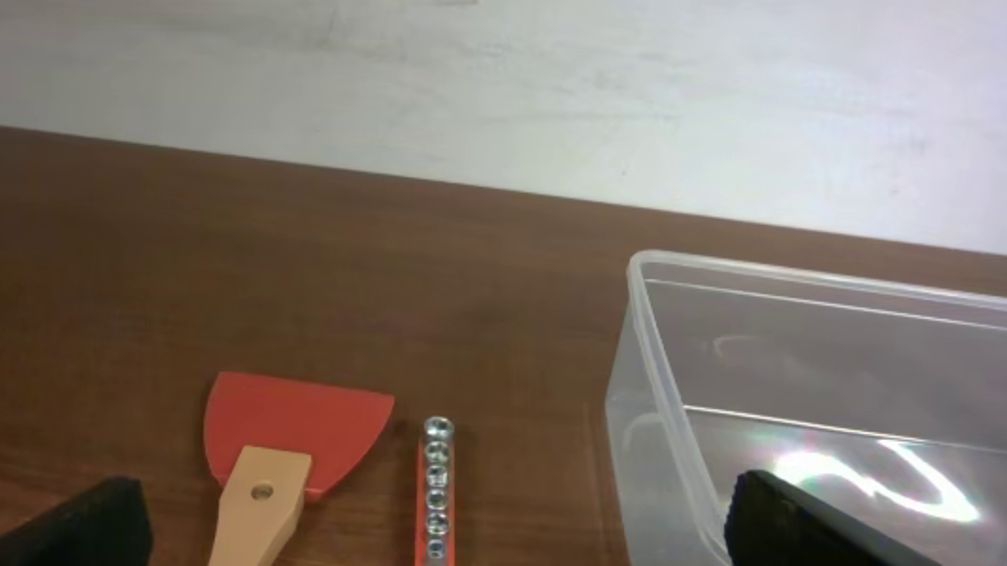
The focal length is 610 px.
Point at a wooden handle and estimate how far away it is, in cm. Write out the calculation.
Location: (263, 493)
Edge pixels: (215, 532), (278, 550)
Span in pixels = sqrt((278 - 215)^2 + (550 - 532)^2) = 66 px
Physical span: about 2.7 cm
Distance from the camera = focal length * physical span / span in pixels = 610 * 2.7 / 66 = 25.0 cm
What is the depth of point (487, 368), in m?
0.39
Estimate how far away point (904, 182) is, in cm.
59.1
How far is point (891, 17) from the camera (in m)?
0.52
